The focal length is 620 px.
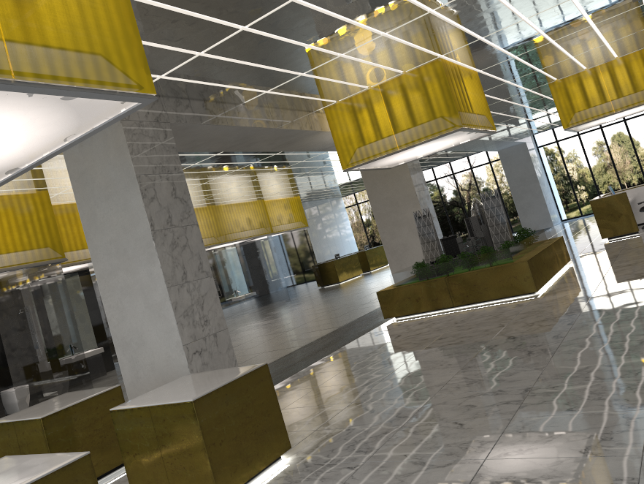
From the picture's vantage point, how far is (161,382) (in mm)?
10520

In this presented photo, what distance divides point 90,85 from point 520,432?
17.8ft

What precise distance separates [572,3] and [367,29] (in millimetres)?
5405

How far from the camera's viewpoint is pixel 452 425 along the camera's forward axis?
767 centimetres

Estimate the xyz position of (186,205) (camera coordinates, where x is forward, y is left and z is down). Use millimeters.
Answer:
(11297, 2441, -682)

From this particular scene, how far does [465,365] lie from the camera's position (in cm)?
1052

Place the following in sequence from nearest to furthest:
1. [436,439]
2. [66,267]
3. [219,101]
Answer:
1. [436,439]
2. [219,101]
3. [66,267]

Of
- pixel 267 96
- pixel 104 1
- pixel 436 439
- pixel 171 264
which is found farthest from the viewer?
pixel 267 96

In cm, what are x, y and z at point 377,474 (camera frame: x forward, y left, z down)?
(657, -51, 231)

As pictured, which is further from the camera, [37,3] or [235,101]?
[235,101]

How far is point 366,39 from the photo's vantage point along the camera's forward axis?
12479 millimetres

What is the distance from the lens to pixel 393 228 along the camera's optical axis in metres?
23.1

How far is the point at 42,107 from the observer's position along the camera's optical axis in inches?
200

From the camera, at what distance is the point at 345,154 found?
56.2ft

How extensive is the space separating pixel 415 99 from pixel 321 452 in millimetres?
10712

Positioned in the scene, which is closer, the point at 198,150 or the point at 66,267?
the point at 198,150

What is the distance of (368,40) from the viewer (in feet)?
41.2

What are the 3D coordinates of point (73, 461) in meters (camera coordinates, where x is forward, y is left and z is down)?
(4.83, 2.02, 1.83)

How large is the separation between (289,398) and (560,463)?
5.47 metres

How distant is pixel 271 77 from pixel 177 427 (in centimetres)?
827

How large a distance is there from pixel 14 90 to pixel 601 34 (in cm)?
1864

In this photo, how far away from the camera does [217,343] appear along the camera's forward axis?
11070 mm

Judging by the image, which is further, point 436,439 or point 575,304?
point 575,304
